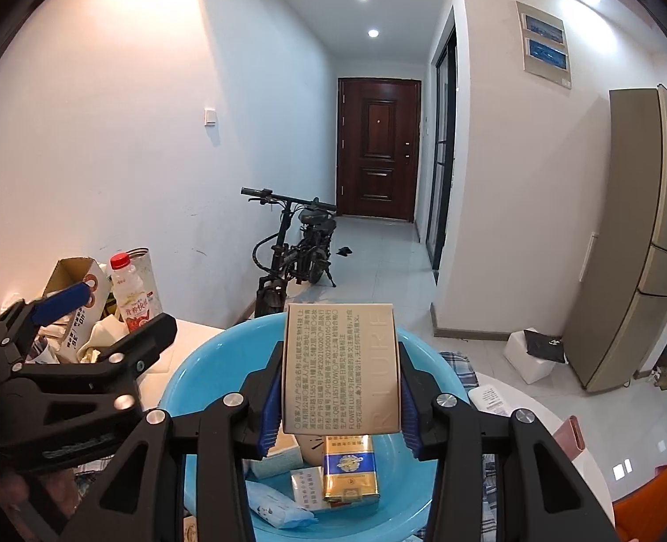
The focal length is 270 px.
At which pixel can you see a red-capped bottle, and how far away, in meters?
(130,296), 0.380 meters

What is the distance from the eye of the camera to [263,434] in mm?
68

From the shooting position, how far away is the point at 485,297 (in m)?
1.408

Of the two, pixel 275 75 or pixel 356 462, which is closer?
pixel 356 462

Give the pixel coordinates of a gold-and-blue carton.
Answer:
(348,472)

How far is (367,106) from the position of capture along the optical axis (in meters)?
3.292

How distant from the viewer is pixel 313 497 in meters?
0.204

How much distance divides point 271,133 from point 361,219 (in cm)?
241.7

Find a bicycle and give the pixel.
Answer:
(295, 249)

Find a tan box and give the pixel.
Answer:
(341, 370)

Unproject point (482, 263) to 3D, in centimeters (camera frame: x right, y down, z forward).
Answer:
(82.3, -4.6, 133.3)

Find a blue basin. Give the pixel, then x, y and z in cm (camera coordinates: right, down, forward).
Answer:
(206, 377), at (-14.8, 12.3, 27.4)

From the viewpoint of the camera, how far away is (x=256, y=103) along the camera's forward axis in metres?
1.457

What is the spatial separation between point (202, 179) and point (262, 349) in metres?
1.123

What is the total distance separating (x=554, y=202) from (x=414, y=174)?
267.4 centimetres

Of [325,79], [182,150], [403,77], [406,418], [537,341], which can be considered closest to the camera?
[406,418]

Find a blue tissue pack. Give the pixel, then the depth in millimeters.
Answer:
(276,505), 180 millimeters

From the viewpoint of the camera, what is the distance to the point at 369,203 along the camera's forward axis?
3896 millimetres

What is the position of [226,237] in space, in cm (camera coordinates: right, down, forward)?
(-60.3, -19.4, 144.1)

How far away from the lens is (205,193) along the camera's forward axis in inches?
47.24

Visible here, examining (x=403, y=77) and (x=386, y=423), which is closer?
(x=386, y=423)

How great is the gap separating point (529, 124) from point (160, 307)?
1667 mm

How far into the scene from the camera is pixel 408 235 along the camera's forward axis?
3402 mm
